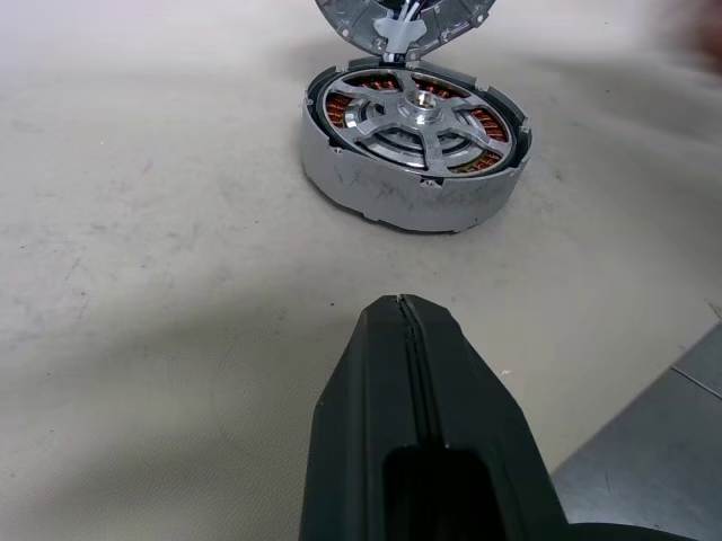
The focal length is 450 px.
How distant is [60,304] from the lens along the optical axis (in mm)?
116

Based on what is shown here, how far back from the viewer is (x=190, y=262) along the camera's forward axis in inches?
5.19

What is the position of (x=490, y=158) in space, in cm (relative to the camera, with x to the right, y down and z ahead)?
(4.6, -4.1, 16.0)

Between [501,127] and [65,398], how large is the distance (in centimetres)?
16.6

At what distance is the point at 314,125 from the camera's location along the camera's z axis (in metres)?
0.151

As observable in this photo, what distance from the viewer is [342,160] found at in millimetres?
146

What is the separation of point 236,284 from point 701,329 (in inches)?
5.83

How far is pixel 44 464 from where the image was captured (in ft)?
0.297

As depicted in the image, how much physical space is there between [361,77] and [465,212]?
7.4 centimetres

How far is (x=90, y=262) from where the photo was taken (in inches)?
5.00

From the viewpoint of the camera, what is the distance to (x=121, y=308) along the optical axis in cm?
11.8

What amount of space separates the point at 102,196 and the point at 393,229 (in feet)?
0.319

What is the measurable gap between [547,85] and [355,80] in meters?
0.135

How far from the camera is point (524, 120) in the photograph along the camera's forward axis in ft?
0.577

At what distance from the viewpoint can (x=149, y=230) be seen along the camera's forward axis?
13.8 cm

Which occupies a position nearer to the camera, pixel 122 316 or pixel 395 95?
pixel 122 316

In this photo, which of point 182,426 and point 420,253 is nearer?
point 182,426

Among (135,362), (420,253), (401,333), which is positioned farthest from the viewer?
(420,253)

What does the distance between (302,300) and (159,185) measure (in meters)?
0.069

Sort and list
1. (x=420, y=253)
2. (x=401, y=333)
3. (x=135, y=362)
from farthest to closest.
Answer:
1. (x=420, y=253)
2. (x=135, y=362)
3. (x=401, y=333)

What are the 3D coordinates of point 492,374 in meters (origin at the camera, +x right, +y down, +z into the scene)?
(0.020, 0.016, 0.069)

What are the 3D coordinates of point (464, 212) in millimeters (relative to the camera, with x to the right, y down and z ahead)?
(35, -20, 151)

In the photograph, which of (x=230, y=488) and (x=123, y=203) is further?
(x=123, y=203)
